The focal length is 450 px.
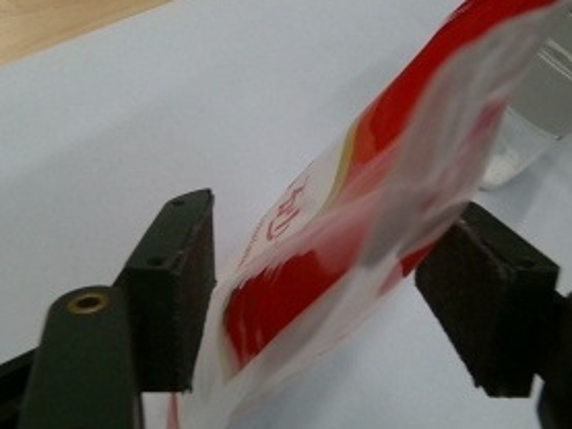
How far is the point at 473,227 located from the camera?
8.8 centimetres

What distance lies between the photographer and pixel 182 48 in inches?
12.59

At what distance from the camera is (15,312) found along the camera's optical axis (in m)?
0.196

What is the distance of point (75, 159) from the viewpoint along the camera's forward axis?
24.5cm

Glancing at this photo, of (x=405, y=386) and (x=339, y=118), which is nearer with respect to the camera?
(x=405, y=386)

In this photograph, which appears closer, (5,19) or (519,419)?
(519,419)

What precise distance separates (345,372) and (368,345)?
0.021m

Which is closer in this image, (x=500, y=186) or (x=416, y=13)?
(x=500, y=186)

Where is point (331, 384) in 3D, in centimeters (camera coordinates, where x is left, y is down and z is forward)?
(-2.3, 8.7, 22.8)

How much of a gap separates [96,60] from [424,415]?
0.289m

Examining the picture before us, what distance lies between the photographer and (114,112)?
27.1 cm

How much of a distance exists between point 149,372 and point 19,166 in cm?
20.1

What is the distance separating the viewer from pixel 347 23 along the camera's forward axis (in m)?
0.403

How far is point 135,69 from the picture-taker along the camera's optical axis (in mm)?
294

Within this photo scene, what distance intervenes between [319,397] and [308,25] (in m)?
0.299

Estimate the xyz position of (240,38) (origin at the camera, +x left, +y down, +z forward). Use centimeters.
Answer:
(3.5, -13.6, 34.6)

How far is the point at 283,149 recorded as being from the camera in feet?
0.987

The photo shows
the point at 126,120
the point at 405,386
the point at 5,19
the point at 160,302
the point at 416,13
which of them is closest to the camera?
the point at 160,302

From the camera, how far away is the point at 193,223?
0.295 ft

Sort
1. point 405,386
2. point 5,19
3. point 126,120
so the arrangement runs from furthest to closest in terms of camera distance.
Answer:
point 5,19, point 126,120, point 405,386

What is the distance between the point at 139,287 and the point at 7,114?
0.227m

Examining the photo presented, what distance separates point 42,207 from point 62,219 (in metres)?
0.012

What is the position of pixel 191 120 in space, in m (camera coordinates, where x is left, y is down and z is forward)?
(0.061, -0.060, 0.287)
